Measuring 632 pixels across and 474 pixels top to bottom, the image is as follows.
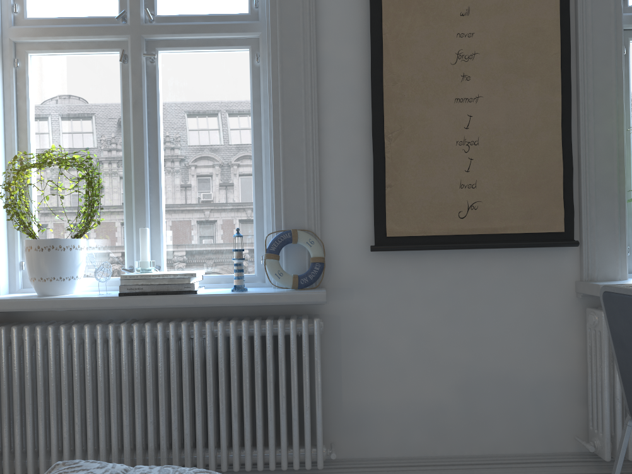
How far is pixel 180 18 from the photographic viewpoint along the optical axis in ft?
7.40

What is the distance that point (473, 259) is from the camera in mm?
2152

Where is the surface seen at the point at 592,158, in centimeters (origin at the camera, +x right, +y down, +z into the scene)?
(106, -30, 214)

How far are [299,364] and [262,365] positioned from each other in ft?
0.49

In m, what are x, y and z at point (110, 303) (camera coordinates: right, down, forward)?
(-0.72, 0.23, 1.96)

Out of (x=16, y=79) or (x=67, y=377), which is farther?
(x=16, y=79)

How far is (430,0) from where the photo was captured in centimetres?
212

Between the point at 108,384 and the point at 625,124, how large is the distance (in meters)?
2.19

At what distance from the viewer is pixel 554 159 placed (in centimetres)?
212

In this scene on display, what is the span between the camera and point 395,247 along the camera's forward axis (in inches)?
82.9

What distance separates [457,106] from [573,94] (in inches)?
18.2

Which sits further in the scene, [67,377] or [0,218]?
[0,218]

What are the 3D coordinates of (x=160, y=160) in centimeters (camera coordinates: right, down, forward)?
(-62, -31, 225)

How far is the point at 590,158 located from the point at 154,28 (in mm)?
1768

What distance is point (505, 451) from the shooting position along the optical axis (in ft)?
7.03

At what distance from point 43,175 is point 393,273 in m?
1.46

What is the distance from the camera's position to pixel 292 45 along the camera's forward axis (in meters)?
2.14

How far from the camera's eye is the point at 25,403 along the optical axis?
1.99 metres

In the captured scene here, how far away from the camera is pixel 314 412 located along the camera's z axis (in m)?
2.14

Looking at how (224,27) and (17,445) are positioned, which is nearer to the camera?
(17,445)

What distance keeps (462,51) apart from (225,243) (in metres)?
1.18
